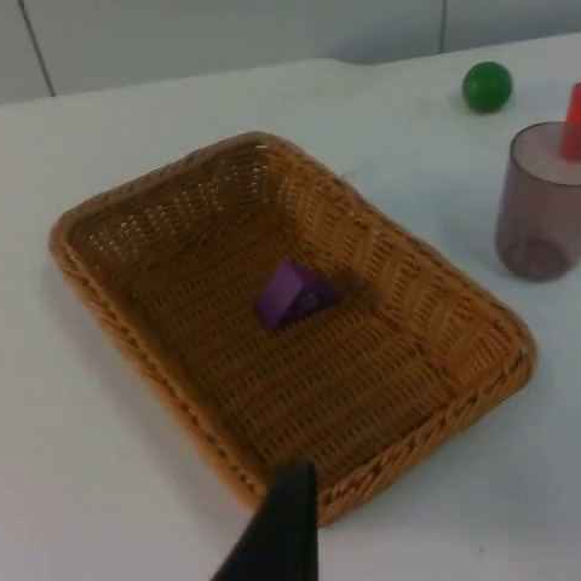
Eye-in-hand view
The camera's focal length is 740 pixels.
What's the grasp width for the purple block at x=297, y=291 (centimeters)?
3.9 centimeters

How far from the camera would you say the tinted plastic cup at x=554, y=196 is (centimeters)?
49.6 centimeters

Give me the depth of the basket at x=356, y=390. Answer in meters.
0.492 meters

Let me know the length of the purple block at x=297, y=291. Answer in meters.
0.055 meters

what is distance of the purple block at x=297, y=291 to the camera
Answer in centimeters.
51.6 centimeters

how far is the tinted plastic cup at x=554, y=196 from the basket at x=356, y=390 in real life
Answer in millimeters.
184 millimeters

